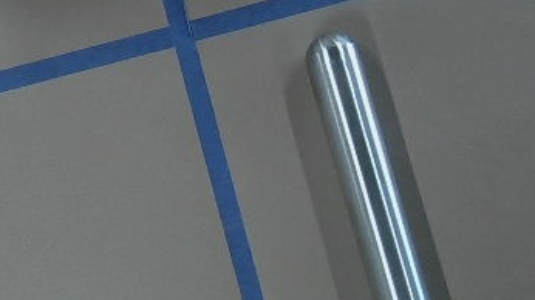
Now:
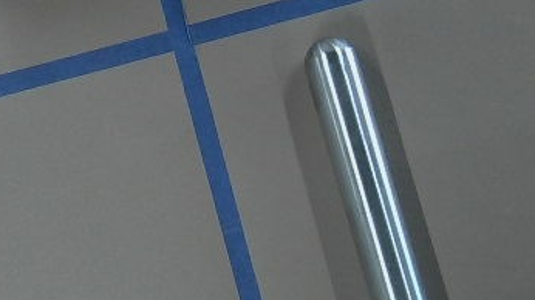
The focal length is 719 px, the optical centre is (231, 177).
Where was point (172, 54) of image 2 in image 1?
[173, 50]
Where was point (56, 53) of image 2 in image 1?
[57, 49]
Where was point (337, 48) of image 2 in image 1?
[339, 44]
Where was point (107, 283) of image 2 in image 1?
[108, 279]
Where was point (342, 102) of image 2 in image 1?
[343, 98]
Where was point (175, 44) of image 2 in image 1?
[176, 39]
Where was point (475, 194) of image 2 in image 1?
[476, 189]
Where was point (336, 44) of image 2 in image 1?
[337, 39]
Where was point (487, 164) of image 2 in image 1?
[488, 160]
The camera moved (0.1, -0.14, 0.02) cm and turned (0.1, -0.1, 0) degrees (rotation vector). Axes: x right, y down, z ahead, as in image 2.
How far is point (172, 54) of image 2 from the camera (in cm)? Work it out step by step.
In image 1: (173, 50)
Lens distortion: small
With the camera's turn undone = (173, 50) rotated by (-0.1, 0.1, 0) degrees = (174, 51)
Shift in y = 51 − 54 = -3 px, too small to triangulate
Estimated depth ≈ 33.5 cm
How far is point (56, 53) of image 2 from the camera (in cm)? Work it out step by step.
In image 1: (57, 49)
Lens distortion: small
With the camera's turn undone = (57, 49) rotated by (-0.1, 0.1, 0) degrees = (58, 50)
Shift in y = 50 − 53 = -3 px, too small to triangulate
Estimated depth ≈ 33.4 cm
